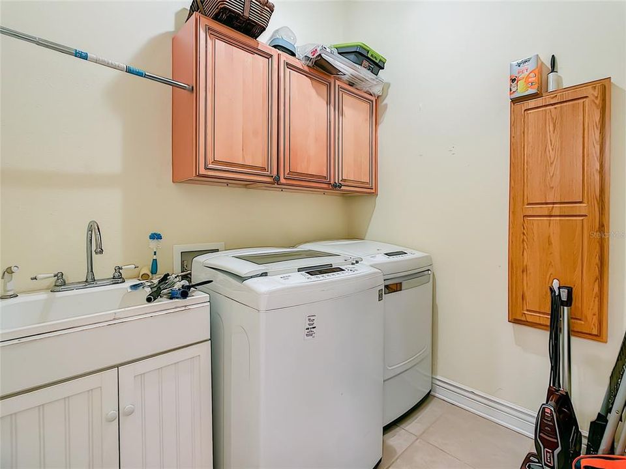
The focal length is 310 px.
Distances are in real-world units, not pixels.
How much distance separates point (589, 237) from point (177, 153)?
206 centimetres

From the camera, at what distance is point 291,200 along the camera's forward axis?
7.43ft

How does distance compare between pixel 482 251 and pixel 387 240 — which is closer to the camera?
pixel 482 251

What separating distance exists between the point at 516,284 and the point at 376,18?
2.13 metres

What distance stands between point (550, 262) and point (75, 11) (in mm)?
2526

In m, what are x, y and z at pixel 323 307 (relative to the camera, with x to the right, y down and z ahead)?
(0.04, 0.29, 1.21)

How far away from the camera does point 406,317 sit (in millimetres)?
1807

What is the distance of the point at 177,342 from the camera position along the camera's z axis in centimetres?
117

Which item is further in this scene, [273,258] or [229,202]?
[229,202]

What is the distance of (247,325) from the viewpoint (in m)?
1.15

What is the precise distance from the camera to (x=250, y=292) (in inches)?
44.5

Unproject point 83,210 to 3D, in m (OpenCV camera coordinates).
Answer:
(-1.05, -0.11, 1.42)

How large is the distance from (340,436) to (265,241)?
3.99 feet

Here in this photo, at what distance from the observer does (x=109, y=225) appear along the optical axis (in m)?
1.49

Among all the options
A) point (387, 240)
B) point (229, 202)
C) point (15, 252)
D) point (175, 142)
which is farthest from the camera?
point (387, 240)

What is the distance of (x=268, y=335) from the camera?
109 cm

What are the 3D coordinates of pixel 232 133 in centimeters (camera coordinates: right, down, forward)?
(-40, -51, 156)

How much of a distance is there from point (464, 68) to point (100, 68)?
199 centimetres

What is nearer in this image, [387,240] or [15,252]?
[15,252]

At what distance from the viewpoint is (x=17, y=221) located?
127 cm

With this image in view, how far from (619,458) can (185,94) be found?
225 cm

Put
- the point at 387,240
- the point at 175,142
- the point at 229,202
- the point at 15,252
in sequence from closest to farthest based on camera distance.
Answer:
the point at 15,252 → the point at 175,142 → the point at 229,202 → the point at 387,240

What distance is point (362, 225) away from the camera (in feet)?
8.28
